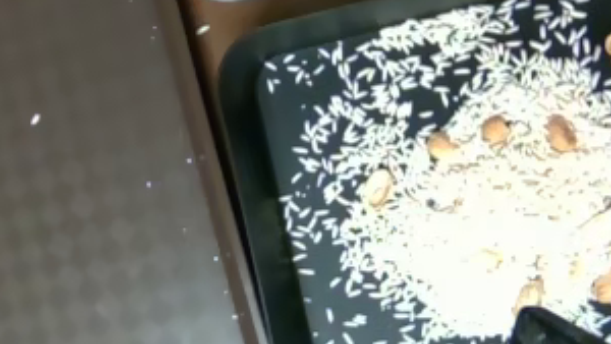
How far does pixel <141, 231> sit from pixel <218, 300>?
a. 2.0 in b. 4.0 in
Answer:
a.
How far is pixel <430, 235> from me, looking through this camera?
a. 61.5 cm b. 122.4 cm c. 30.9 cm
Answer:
c.
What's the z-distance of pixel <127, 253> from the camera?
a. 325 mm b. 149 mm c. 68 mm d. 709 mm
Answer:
a.
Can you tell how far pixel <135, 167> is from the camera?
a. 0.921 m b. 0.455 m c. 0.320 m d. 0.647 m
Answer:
c.
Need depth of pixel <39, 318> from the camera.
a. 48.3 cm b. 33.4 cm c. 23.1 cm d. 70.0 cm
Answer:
b.
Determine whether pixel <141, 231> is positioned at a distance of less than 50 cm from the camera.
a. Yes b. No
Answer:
a.
